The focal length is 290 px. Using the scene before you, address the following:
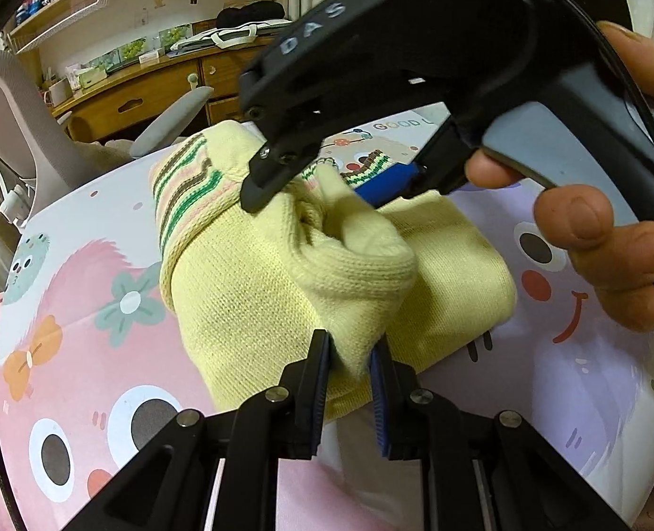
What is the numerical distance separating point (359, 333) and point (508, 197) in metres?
0.289

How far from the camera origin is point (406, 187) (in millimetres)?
156

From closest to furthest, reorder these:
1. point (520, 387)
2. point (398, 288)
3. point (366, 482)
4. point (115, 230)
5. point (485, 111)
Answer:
point (485, 111) → point (398, 288) → point (366, 482) → point (520, 387) → point (115, 230)

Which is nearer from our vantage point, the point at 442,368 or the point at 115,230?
the point at 442,368

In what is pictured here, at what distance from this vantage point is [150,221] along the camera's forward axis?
0.256 meters

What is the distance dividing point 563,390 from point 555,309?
0.074 metres

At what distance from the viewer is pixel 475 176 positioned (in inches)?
3.52

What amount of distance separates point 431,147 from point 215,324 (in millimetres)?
139

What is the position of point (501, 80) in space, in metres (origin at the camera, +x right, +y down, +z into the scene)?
(0.050, -0.054, 0.060)

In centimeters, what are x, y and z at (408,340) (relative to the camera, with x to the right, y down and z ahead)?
(4.3, 4.0, 14.6)

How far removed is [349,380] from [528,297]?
0.182 m

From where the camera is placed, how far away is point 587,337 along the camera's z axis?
17.1 cm

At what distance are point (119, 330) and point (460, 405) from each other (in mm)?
248

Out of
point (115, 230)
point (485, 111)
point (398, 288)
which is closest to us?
point (485, 111)

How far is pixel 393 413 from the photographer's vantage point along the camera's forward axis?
7.4 centimetres

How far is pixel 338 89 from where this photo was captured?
0.086m

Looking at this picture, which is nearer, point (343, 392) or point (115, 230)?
point (343, 392)

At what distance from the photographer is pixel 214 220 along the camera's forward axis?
139 millimetres

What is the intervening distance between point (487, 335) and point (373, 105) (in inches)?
6.76

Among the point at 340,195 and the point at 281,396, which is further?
the point at 340,195

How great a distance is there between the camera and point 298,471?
0.428ft

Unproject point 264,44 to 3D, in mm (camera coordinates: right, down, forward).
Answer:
(-209, -689, 701)

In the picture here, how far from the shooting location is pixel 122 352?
16.9cm
